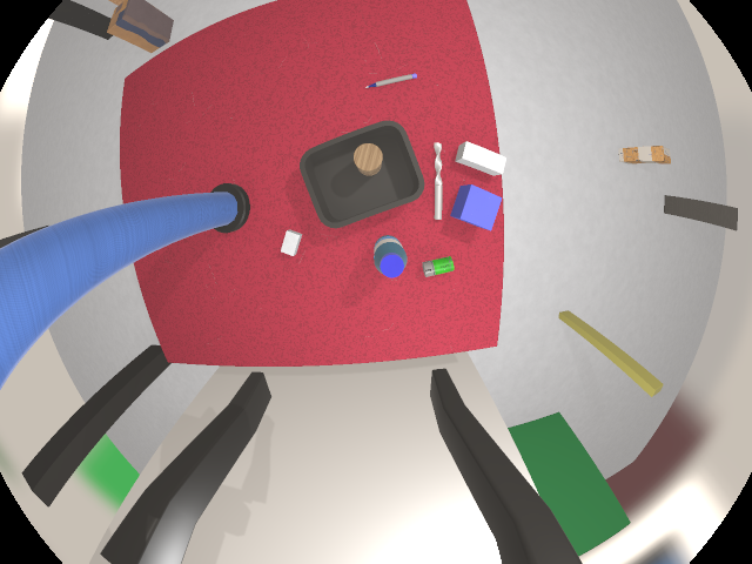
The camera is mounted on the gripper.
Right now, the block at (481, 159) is 0.387 m from the gripper tips.
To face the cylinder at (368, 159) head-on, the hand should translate 0.006 m to the right and 0.138 m up.
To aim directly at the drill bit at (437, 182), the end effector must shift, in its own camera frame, up.
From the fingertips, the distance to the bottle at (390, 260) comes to 0.225 m.
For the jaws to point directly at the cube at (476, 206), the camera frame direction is up.
